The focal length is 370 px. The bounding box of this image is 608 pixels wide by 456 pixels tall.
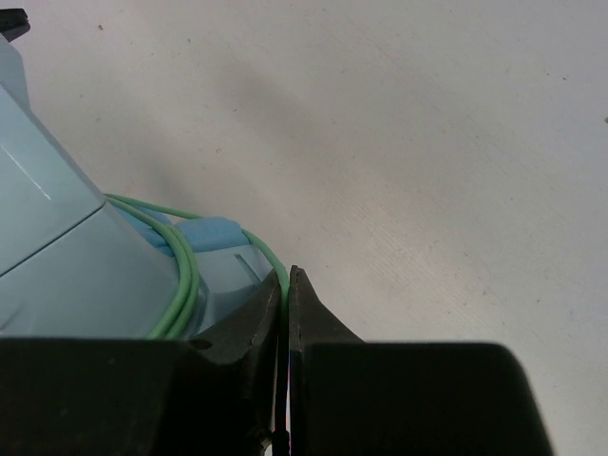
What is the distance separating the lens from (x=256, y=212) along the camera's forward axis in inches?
14.94

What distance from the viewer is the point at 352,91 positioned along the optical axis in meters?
0.374

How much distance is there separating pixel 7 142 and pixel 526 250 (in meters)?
0.383

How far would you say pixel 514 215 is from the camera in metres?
0.350

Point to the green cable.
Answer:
(193,275)

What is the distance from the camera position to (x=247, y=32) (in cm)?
39.0

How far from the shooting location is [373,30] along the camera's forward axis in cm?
37.4

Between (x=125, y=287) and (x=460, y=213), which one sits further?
(x=460, y=213)

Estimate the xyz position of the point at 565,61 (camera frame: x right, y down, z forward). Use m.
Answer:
(0.249, -0.164, 0.351)

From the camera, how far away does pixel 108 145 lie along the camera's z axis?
0.403 meters

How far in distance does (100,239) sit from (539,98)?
397mm

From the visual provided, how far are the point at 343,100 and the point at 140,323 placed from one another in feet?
1.060

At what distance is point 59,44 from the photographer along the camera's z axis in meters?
0.415

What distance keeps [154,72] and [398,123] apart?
26.6 centimetres

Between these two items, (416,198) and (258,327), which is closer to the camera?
(258,327)

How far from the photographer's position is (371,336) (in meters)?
0.360

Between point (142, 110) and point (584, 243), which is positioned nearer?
point (584, 243)

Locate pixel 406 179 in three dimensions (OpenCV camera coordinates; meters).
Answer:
(0.099, -0.053, 0.363)
